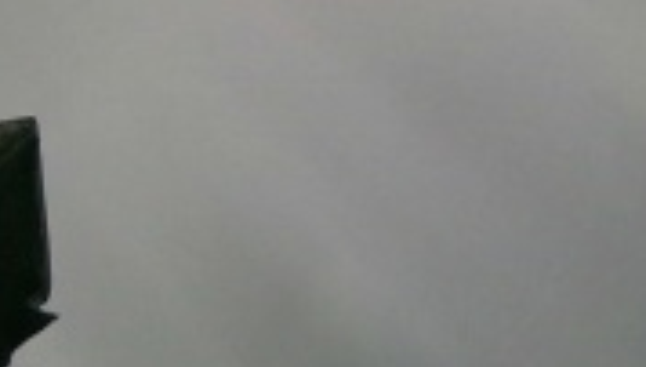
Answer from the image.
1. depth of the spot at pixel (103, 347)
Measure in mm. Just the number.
161
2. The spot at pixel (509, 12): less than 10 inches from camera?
Yes.
